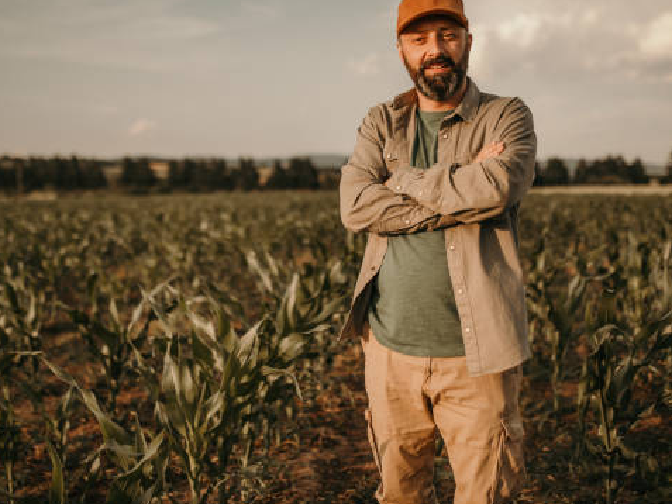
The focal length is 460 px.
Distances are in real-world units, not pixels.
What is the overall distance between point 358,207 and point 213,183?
74.6m

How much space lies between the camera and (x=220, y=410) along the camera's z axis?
7.22 ft

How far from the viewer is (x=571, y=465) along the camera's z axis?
3009 mm

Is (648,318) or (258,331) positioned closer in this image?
(258,331)

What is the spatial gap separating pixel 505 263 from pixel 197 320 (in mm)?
1615

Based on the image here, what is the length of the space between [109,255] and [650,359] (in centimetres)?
1235

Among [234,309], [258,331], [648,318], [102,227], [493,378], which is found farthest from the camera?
[102,227]

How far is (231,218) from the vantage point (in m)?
14.7

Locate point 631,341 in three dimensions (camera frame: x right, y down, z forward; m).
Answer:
(1.50, 0.45, 2.41)

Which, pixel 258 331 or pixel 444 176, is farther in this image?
pixel 258 331

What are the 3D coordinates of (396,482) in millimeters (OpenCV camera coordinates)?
(277, 1054, 2144)

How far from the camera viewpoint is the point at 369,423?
225 centimetres

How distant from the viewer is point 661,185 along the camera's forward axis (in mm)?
49701

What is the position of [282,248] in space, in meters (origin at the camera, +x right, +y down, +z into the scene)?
(-1.29, -0.09, 11.13)

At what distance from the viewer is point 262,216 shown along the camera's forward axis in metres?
17.3

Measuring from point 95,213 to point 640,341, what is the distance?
21.8 m

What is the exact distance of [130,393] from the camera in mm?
4685

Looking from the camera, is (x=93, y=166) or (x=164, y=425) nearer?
(x=164, y=425)

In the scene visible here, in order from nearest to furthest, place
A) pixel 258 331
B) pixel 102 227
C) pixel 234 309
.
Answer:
1. pixel 258 331
2. pixel 234 309
3. pixel 102 227

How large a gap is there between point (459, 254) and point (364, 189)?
0.55m

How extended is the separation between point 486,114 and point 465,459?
1452 millimetres

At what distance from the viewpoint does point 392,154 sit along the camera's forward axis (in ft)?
7.22

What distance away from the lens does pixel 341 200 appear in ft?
7.39
